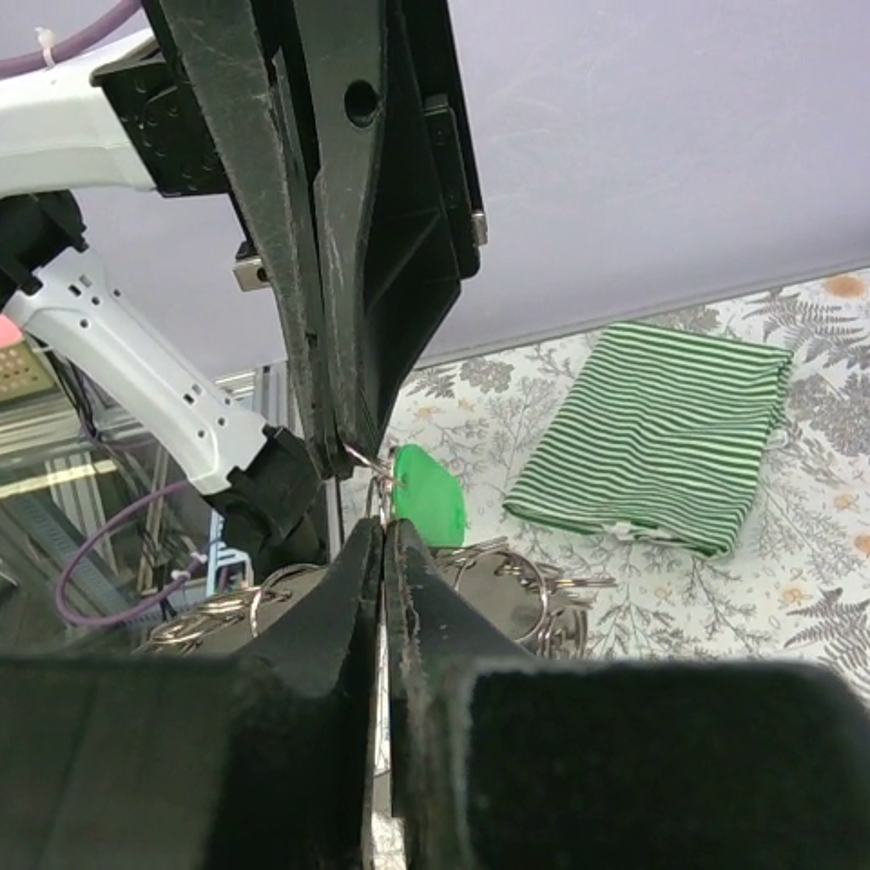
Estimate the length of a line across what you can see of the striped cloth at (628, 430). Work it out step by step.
Physical size ≈ 18.6 cm
Opposite edges: (555, 417), (762, 455)
Size in the image = sqrt((762 - 555)^2 + (455 - 417)^2) = 210 px
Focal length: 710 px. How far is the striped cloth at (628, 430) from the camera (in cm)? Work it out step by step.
Depth = focal length * physical size / size in the image = 710 * 18.6 / 210 = 62.9 cm
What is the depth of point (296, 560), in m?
0.614
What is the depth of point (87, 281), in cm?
47.5
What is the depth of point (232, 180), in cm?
16.4
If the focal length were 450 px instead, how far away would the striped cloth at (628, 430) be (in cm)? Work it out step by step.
Depth = focal length * physical size / size in the image = 450 * 18.6 / 210 = 39.9 cm
